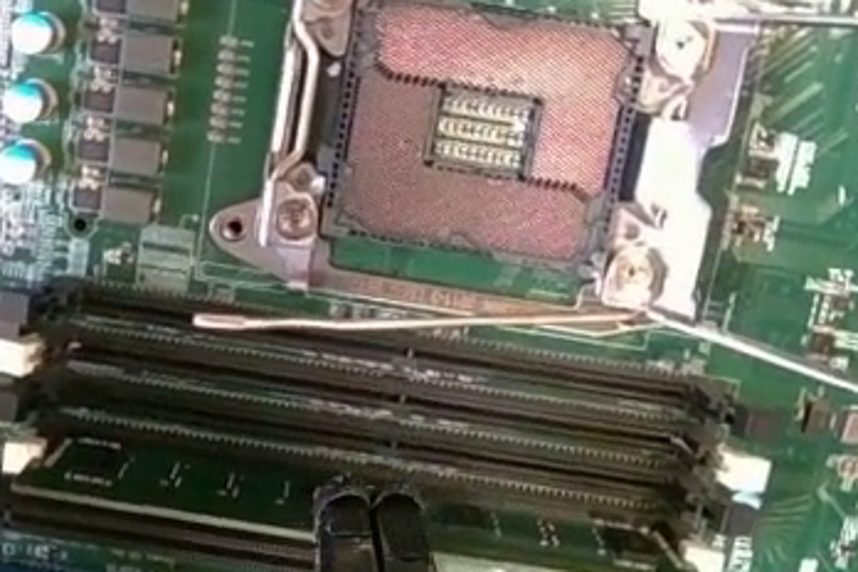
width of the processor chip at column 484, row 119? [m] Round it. Probably around 0.06 meters.
